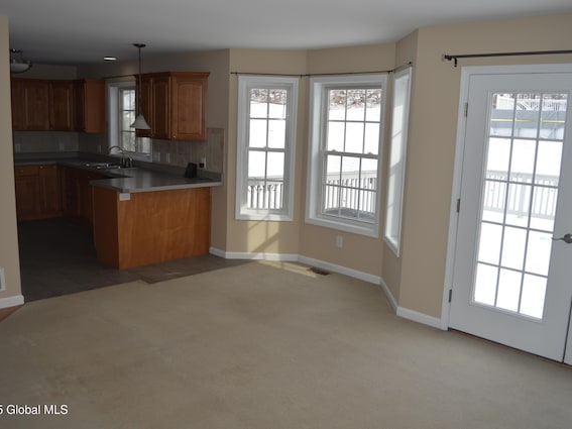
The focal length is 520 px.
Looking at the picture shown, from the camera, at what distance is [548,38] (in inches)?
143

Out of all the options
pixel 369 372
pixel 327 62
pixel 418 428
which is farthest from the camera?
pixel 327 62

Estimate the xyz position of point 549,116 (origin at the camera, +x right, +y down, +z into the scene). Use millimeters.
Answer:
(1875, -697, 3692)

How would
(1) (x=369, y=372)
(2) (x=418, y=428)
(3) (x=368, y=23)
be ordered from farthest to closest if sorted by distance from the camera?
(3) (x=368, y=23) → (1) (x=369, y=372) → (2) (x=418, y=428)

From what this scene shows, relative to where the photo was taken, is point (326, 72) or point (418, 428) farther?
point (326, 72)

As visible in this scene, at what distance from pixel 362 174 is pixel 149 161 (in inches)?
133

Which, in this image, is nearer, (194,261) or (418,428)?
(418,428)

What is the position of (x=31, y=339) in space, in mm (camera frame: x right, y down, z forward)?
(-1902, 936, 3904)

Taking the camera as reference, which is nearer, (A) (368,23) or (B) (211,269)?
(A) (368,23)

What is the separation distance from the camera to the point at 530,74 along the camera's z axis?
375 cm

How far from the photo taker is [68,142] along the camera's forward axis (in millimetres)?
9057

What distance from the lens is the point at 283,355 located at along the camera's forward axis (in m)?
3.78

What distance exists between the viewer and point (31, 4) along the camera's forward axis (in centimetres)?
391

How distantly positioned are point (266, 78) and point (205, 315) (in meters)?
2.85

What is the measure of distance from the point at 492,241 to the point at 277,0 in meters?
2.41

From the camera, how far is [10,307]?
454 centimetres

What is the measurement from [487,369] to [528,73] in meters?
2.14

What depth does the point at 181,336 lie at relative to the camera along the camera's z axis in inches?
159

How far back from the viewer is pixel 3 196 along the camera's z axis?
444 centimetres

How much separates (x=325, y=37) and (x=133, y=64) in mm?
3639

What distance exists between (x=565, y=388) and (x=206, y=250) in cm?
425

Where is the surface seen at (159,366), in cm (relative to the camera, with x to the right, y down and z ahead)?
(-86, 104, 355)

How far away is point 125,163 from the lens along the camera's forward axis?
7759 mm
